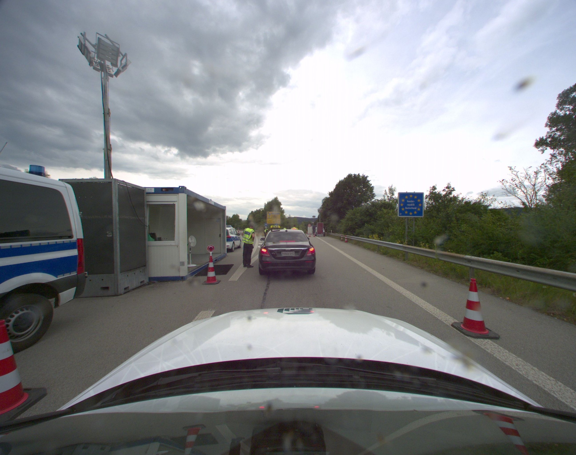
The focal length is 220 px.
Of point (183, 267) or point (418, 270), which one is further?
point (418, 270)

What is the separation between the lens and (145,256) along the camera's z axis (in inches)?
246

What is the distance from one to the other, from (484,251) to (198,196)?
35.1 feet

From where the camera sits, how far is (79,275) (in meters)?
3.48

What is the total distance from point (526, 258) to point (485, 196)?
7.20m

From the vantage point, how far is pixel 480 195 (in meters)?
13.0

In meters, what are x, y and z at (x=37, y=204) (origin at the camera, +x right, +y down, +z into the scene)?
(-3.60, -0.31, 3.04)

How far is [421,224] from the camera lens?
15.3 m

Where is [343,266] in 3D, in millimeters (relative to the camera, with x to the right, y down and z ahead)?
(1972, 1552, 8357)

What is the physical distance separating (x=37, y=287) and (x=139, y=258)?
9.42 feet

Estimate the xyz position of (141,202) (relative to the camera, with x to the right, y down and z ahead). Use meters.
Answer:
(-4.34, -0.69, 6.22)

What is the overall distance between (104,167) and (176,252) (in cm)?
278

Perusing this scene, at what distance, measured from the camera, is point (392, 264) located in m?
8.83

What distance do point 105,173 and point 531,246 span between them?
40.5 feet

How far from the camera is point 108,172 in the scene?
5.55 metres

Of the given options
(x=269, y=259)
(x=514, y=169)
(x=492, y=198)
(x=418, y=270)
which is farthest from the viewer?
(x=492, y=198)

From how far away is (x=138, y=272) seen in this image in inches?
234

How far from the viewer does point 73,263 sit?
11.2 ft

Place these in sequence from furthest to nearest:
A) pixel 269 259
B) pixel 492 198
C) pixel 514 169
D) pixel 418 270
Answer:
pixel 492 198 → pixel 514 169 → pixel 418 270 → pixel 269 259

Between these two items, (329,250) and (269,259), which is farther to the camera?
(329,250)

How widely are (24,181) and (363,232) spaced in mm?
21108

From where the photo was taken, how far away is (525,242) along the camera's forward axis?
6637 mm

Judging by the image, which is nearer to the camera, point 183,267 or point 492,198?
point 183,267
